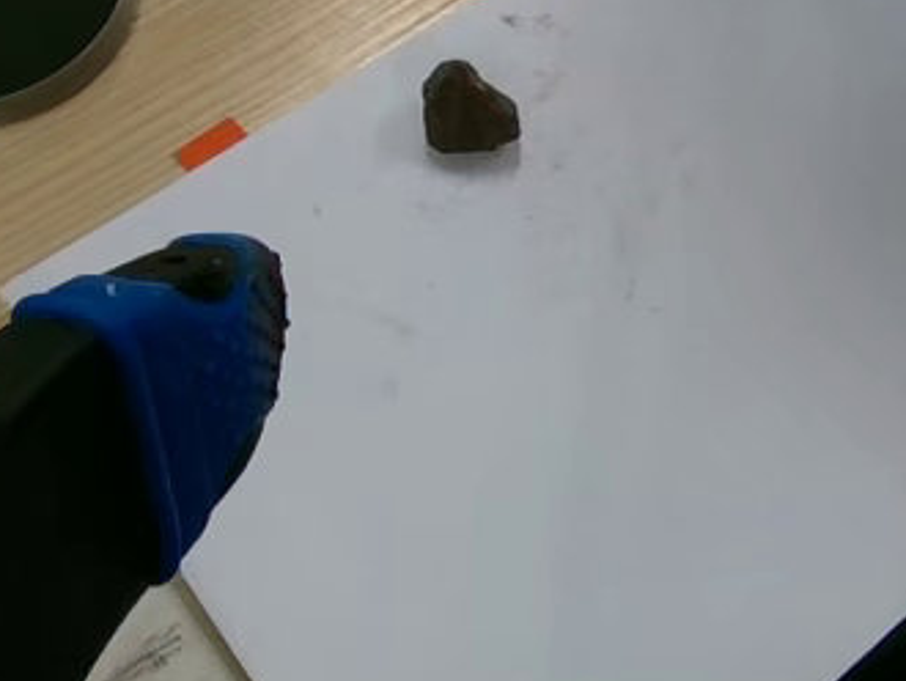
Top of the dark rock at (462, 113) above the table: 2cm
